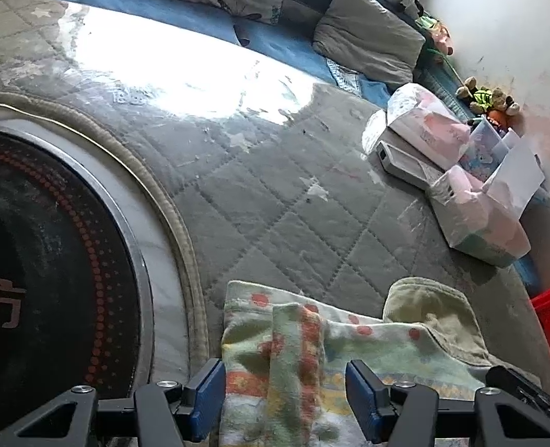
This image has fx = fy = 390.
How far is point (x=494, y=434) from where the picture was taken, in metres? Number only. 0.064
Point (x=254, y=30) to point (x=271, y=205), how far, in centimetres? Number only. 143.1
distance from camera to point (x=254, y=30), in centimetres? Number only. 146.4
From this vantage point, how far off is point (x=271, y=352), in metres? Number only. 0.178
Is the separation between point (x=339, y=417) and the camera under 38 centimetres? Yes.
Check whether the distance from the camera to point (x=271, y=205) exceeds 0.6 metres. No.
